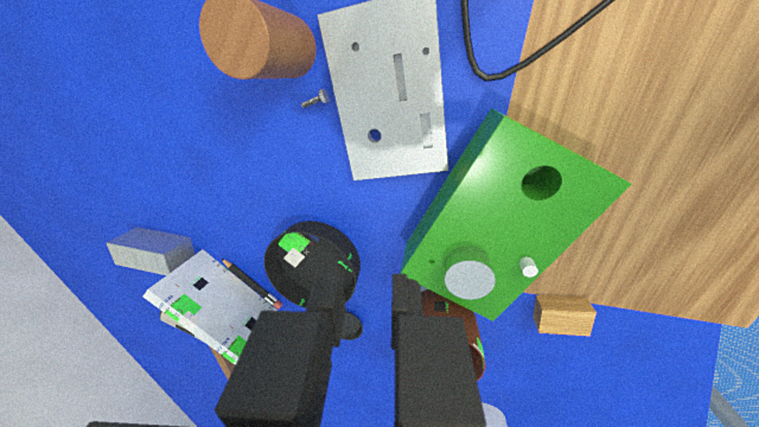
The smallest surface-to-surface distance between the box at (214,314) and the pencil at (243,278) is 1 cm.
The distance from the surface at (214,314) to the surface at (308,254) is 13 cm.
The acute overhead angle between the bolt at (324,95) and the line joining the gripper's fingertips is 21°.
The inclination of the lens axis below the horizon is 62°.
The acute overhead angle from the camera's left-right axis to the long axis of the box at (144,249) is 5°.
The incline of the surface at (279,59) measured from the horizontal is 90°.
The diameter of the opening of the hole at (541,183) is 3 cm.
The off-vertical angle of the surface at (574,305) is 1°.
